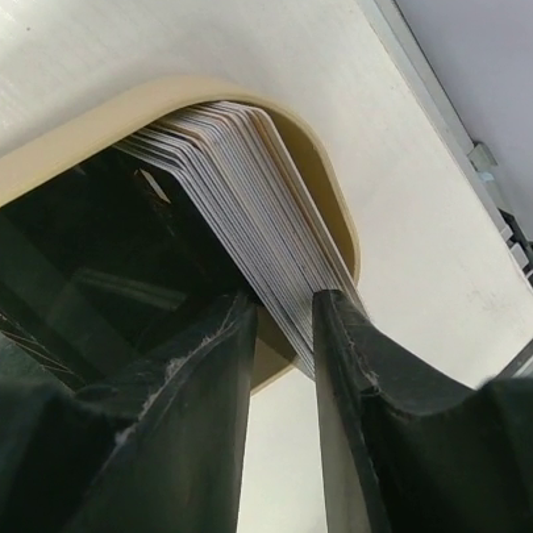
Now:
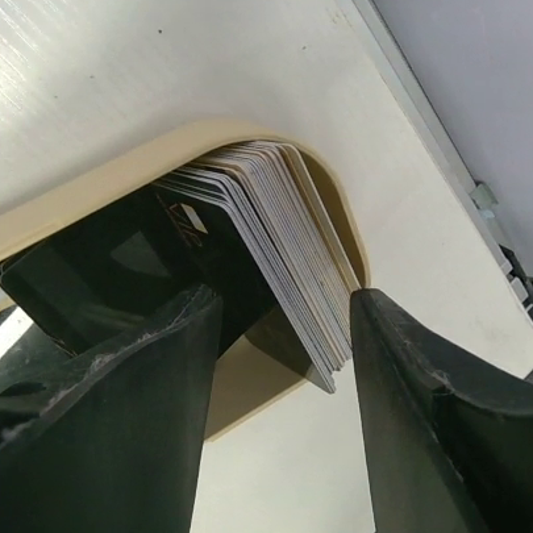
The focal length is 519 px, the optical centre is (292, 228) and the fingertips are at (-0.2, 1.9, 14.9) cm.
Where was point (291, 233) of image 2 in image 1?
[263, 208]
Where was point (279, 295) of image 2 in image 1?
[252, 279]
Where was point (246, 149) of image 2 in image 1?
[211, 112]
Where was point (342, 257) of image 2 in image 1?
[324, 232]
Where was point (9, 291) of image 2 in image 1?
out of view
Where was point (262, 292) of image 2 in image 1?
[234, 275]
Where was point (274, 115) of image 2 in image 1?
[247, 70]
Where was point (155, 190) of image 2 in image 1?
[117, 153]
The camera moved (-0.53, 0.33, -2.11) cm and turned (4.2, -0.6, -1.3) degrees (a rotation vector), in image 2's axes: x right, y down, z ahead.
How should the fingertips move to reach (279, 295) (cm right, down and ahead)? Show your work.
Same point in image 1: (252, 279)
Lens distortion: small
Corrected for the turn = (252, 279) rotated by (-4.2, 0.6, 1.3) degrees = (256, 317)
Disparity in x = 256 - 279 = -23 px
Pixels from centre = 256 - 292 = -36 px
Depth = (focal length * move right - pixels from centre * move ahead) / disparity = (519 * (-0.53) - (-36) * (-2.11)) / (-23) = (-275.07 - 75.96) / (-23) = -351.03 / (-23) = 15.3 cm
Right of the camera = (x - centre x) * depth / focal length = (279 - 292) * 15.3 / 519 = -0.4 cm
Down from the camera = (y - centre y) * depth / focal length = (295 - 228) * 15.3 / 519 = 2.0 cm
From the fingertips = (right, down, depth) - fingertips = (-0.4, 2.0, 15.3) - (-0.2, 1.9, 14.9) = (-0.2, 0.1, 0.4) cm
Is that point where the fingertips would close? yes
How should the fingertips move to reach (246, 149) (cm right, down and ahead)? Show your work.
Same point in image 1: (211, 112)
Lens distortion: small
Corrected for the turn = (211, 112) rotated by (-4.2, 0.6, 1.3) degrees = (220, 150)
Disparity in x = 220 - 246 = -26 px
Pixels from centre = 220 - 292 = -72 px
Depth = (focal length * move right - pixels from centre * move ahead) / disparity = (519 * (-0.53) - (-72) * (-2.11)) / (-26) = (-275.07 - 151.92) / (-26) = -426.99 / (-26) = 16.4 cm
Right of the camera = (x - centre x) * depth / focal length = (246 - 292) * 16.4 / 519 = -1.5 cm
Down from the camera = (y - centre y) * depth / focal length = (149 - 228) * 16.4 / 519 = -2.5 cm
From the fingertips = (right, down, depth) - fingertips = (-1.5, -2.5, 16.4) - (-0.2, 1.9, 14.9) = (-1.3, -4.4, 1.5) cm
Is that point where the fingertips would close? no
